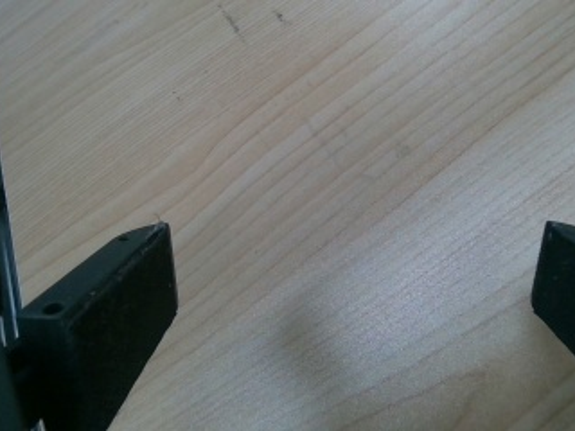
Which is closer: the point at column 304, row 96, the point at column 417, row 259?
Answer: The point at column 417, row 259.
Say the depth of the point at column 423, row 324. (Unit: centimeters) No need to be exact.
Answer: 12 centimeters.
Between the point at column 274, row 131 and the point at column 459, row 90, which is at greater depth?
Answer: The point at column 274, row 131.
How far away does the point at column 159, row 33 sit from the point where this was shot in centimeters? No need to be exact.
Answer: 22 centimeters.
depth from camera for the point at column 87, row 228
(Unit: centimeters) No need to be exact.
Answer: 19 centimeters.
How far is it from the point at column 87, row 228 over to the point at column 423, row 324 in centimeters? No need to be exact.
Answer: 15 centimeters.
